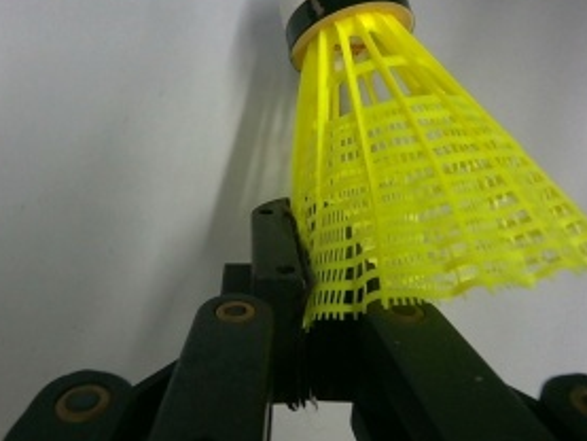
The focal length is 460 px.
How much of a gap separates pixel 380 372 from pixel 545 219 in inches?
1.29

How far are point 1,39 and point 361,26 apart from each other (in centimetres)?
8.9

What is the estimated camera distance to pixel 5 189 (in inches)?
4.20

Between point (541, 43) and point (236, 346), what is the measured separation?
0.127m

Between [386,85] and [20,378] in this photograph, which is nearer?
[386,85]

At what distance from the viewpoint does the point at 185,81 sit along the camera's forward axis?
11.7 cm

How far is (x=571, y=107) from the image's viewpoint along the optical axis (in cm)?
13.8

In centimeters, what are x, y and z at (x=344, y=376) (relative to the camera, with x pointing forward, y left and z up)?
(8.0, -0.9, -2.7)

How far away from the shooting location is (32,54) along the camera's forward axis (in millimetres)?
109

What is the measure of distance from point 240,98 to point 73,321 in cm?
7.1

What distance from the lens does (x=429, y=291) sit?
0.233 ft

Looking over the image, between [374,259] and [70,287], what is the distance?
0.077 metres

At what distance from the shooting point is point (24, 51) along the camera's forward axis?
10.8 cm

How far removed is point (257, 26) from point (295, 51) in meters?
0.040

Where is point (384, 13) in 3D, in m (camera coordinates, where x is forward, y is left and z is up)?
(0.083, -0.016, 0.037)

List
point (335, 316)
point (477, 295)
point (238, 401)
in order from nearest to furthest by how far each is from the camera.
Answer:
1. point (238, 401)
2. point (335, 316)
3. point (477, 295)

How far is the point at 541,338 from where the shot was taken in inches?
5.31

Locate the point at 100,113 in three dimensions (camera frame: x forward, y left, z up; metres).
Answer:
(0.112, 0.049, 0.027)

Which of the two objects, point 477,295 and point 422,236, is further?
point 477,295

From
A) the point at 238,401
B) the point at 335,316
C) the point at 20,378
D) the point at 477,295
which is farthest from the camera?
the point at 477,295

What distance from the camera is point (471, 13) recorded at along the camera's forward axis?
0.134m

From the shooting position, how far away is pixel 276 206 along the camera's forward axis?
116mm

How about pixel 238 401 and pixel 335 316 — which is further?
pixel 335 316
